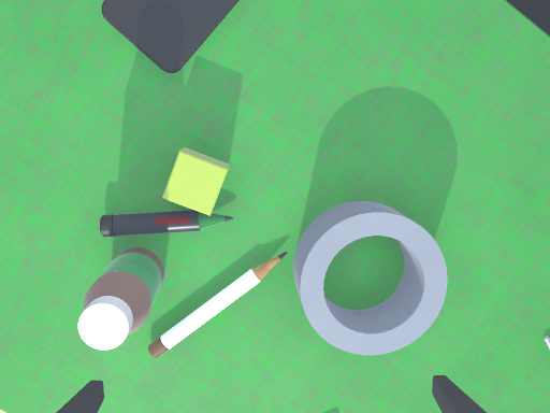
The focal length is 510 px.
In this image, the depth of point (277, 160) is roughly 405 millimeters.
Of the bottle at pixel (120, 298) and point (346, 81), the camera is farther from point (346, 81).
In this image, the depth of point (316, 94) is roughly 397 millimeters.
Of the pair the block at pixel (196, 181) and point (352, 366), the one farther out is point (352, 366).
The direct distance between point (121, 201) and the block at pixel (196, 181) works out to 74 millimeters.
